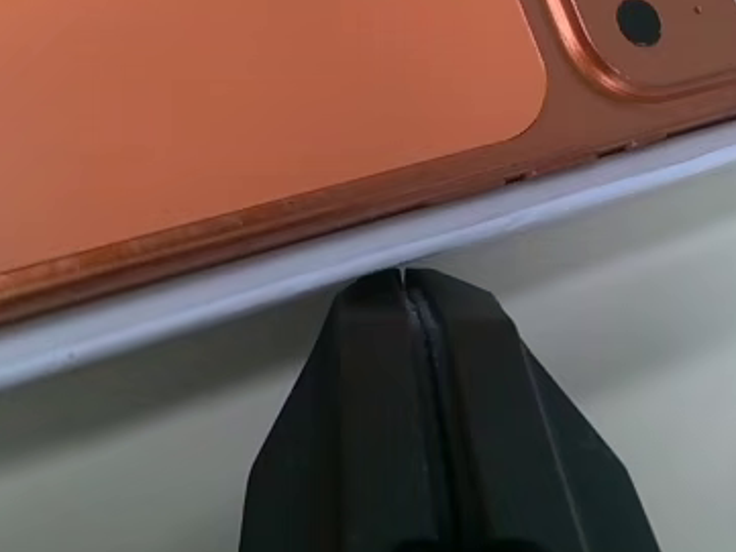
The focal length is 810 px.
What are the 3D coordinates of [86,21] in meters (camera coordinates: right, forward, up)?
(-0.030, 0.083, 0.027)

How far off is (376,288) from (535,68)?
39 mm

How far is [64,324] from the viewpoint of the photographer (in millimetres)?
80

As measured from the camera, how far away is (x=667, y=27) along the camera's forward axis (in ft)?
0.350

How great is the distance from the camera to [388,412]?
0.067 m

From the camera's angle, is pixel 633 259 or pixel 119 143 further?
pixel 633 259

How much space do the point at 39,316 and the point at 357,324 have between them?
1.25 inches

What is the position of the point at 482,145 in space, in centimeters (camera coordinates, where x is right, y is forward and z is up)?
(1.3, 9.4, 1.5)

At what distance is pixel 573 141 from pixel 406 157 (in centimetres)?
2.3

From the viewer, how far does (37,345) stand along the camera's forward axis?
79 millimetres

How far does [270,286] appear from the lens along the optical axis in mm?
88

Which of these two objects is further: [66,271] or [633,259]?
[633,259]

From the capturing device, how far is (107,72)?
0.082 metres

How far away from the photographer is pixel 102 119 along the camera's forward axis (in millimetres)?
81

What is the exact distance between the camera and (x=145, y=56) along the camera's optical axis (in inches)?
3.29

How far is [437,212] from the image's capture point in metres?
0.096

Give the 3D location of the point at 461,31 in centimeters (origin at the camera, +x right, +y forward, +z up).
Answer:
(1.1, 9.7, 3.0)

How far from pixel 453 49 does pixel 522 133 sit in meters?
0.013

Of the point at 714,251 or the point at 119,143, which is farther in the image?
the point at 714,251

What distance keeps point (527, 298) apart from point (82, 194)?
65 mm
